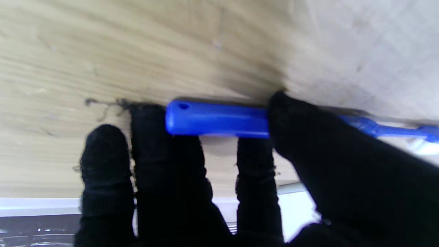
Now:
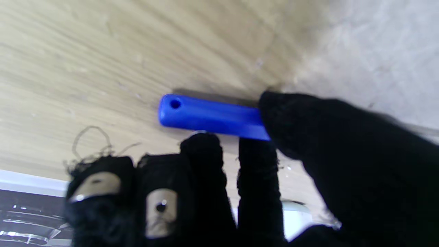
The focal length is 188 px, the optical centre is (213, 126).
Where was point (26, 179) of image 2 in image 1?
[45, 203]
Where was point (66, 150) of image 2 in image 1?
[66, 170]
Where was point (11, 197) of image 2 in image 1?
[33, 221]
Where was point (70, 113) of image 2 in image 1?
[51, 135]
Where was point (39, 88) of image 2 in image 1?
[10, 116]
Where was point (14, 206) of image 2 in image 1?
[39, 230]
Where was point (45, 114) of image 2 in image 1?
[29, 141]
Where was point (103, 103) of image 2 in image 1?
[77, 119]
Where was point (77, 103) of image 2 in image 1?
[52, 124]
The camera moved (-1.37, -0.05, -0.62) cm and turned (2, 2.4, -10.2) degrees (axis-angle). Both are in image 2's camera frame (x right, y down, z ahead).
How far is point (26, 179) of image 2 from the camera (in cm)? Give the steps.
Same point in image 1: (45, 203)
Lens distortion: small
Corrected for the turn = (45, 203) rotated by (-2, -2.4, 10.2) degrees = (16, 181)
Disparity in x = 16 − 26 = -10 px
Pixels from centre = 16 − 213 = -197 px
Depth = (focal length × move right − pixels from centre × move ahead) / disparity = (188 × (-1.37) − (-197) × (-0.62)) / (-10) = (-257.56 − 122.14) / (-10) = -379.7 / (-10) = 38.0 cm
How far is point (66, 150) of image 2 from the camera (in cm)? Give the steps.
Same point in image 1: (66, 170)
Lens distortion: small
Corrected for the turn = (66, 170) rotated by (-2, -2.4, 10.2) degrees = (45, 150)
Disparity in x = 45 − 66 = -21 px
Pixels from centre = 45 − 213 = -168 px
Depth = (focal length × move right − pixels from centre × move ahead) / disparity = (188 × (-1.37) − (-168) × (-0.62)) / (-21) = (-257.56 − 104.16) / (-21) = -361.72 / (-21) = 17.2 cm
